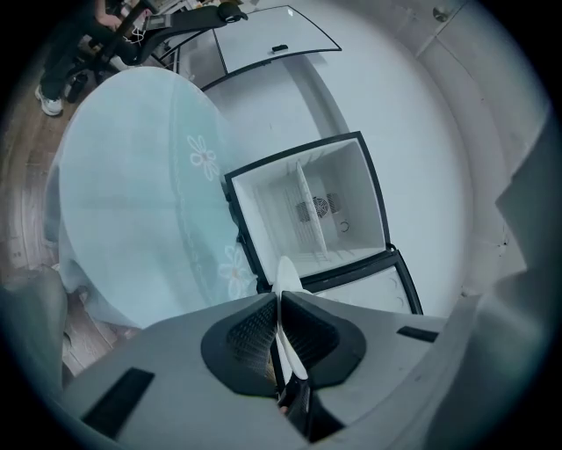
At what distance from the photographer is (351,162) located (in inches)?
15.35

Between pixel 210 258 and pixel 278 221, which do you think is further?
pixel 278 221

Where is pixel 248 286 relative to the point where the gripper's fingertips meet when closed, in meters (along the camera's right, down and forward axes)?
(-0.102, 0.130, 0.257)

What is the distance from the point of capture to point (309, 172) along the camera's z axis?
0.543 m

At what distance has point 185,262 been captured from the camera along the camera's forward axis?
195mm

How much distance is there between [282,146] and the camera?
88.8 centimetres

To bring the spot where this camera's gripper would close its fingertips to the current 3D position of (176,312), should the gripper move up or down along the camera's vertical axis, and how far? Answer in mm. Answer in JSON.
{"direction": "down", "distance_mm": 73}

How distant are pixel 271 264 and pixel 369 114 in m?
1.157

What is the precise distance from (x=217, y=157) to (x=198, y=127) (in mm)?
122

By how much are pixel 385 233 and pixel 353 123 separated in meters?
0.801

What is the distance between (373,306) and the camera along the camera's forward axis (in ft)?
0.923

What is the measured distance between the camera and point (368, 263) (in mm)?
338

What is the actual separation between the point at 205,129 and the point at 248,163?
1.492 ft

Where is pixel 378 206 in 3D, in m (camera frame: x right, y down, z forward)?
(0.297, -0.056, 0.350)

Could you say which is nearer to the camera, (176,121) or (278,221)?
(176,121)

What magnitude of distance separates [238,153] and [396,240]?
1.177m

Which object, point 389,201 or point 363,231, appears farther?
point 389,201

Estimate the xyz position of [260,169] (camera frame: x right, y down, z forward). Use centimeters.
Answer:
(-6.0, -16.7, 37.4)

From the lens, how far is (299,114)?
0.844 meters

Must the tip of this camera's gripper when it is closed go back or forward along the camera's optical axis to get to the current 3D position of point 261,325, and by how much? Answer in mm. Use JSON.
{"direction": "back", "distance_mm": 31}

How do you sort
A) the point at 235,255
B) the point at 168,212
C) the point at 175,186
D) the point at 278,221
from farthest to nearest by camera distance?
the point at 278,221 → the point at 235,255 → the point at 175,186 → the point at 168,212

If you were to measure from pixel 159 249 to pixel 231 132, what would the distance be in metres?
0.743

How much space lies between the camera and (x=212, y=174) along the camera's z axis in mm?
358

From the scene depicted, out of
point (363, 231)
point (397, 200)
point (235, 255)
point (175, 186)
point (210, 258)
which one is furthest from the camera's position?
point (397, 200)

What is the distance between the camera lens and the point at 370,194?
365mm

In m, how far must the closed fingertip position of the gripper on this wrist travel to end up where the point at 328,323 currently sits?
0.056

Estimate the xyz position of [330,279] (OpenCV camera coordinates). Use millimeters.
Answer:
(138, 151, 338)
